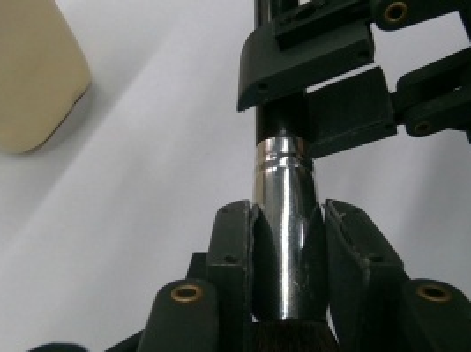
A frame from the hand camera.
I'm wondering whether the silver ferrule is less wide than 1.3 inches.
yes
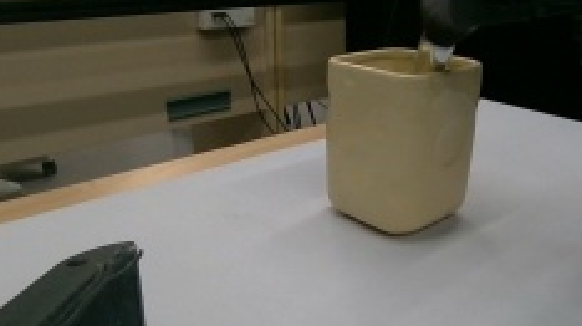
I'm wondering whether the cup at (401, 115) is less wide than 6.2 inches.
yes
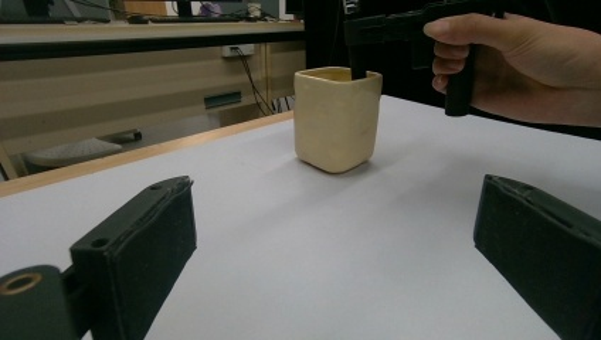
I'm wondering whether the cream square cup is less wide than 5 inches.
yes
